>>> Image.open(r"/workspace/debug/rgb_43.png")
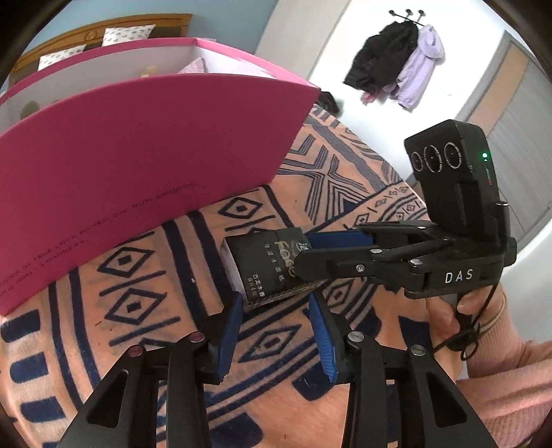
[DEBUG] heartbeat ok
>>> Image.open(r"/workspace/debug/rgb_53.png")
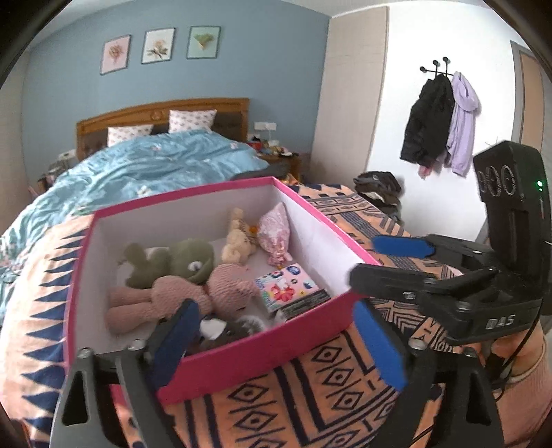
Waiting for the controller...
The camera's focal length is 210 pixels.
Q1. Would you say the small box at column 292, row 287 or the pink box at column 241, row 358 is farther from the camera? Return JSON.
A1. {"estimate": "small box"}

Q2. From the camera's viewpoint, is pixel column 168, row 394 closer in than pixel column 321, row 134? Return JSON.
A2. {"estimate": true}

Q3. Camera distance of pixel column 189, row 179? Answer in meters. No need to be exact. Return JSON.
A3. {"estimate_m": 0.83}

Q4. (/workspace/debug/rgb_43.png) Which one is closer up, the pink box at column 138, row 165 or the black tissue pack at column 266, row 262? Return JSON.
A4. {"estimate": "pink box"}

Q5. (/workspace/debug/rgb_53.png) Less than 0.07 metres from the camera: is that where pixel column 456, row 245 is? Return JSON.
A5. {"estimate": false}

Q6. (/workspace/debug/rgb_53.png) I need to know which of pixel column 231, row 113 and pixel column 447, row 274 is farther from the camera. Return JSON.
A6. {"estimate": "pixel column 231, row 113"}

